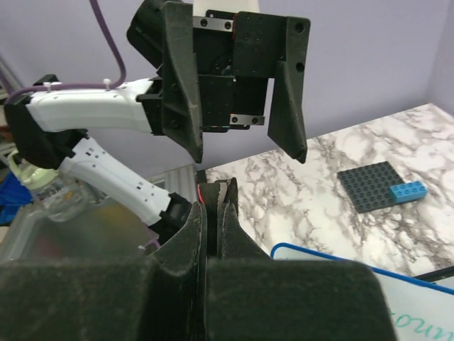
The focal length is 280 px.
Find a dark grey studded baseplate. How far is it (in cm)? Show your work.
Pixel: (366, 184)
Edge pixels: (347, 193), (402, 180)
Size in pixels = sqrt((402 - 347)^2 + (193 - 180)^2) = 57 px
Real size: about 12.6 cm
Distance from the camera = focal length * real size / size in pixels = 280 * 12.6 / 57 = 61.9 cm
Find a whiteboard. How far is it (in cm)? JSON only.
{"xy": [421, 305], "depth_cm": 32.9}
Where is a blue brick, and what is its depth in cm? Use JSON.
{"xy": [412, 191], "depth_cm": 58.6}
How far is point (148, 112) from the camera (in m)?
0.35
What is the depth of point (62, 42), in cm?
59.4
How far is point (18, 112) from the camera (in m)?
0.39
